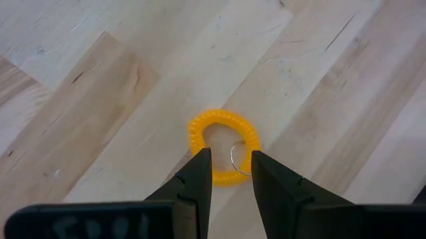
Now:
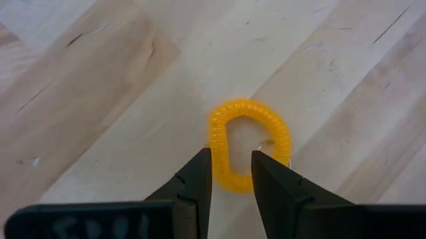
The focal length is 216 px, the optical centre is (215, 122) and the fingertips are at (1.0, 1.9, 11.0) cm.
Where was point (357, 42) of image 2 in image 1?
[311, 50]
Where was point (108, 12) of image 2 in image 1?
[102, 52]
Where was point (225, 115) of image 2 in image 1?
[201, 124]
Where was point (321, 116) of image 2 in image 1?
[285, 116]
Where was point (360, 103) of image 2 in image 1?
[321, 101]
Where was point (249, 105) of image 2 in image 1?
[219, 114]
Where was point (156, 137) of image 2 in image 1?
[147, 146]
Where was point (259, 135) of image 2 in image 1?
[232, 137]
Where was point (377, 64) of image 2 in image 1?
[332, 66]
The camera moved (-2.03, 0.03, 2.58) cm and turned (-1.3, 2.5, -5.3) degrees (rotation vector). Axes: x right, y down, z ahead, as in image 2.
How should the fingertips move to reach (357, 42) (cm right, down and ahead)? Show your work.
Match in image 1: (311, 50)
Lens distortion: small
Without the rotation = (311, 50) rotated by (1.3, -2.5, 5.3) degrees = (307, 55)
Parallax in x = 307 - 357 = -50 px
Pixels from centre = 307 - 215 = 92 px
Depth = (focal length * move right - pixels from centre * move ahead) / parallax = (216 * (-2.03) - 92 * 2.58) / (-50) = (-438.48 - 237.36) / (-50) = -675.84 / (-50) = 13.5 cm
Right of the camera: about 9.0 cm
Down from the camera: about -5.1 cm
From the fingertips = (right, down, depth) - fingertips = (9.0, -5.1, 13.5) - (1.0, 1.9, 11.0) = (8.0, -7.0, 2.5) cm
Would closing now pinch that exact spot? no
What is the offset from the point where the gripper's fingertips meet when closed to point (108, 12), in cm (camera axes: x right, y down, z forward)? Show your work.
Match in image 1: (102, 52)
Lens distortion: small
Without the rotation = (102, 52) rotated by (1.3, -2.5, 5.3) degrees = (96, 34)
Parallax in y = 34 - 12 = 22 px
Pixels from centre = 34 - 122 = -88 px
Depth = (focal length * move down - pixels from centre * move ahead) / parallax = (216 * 0.03 - (-88) * 2.58) / 22 = (6.48 - (-227.04)) / 22 = 233.52 / 22 = 10.6 cm
Right of the camera = (x - centre x) * depth / focal length = (108 - 215) * 10.6 / 216 = -5.3 cm
Down from the camera = (y - centre y) * depth / focal length = (12 - 122) * 10.6 / 216 = -5.4 cm
From the fingertips = (right, down, depth) - fingertips = (-5.3, -5.4, 10.6) - (1.0, 1.9, 11.0) = (-6.3, -7.3, -0.4) cm
Would closing now pinch that exact spot? no
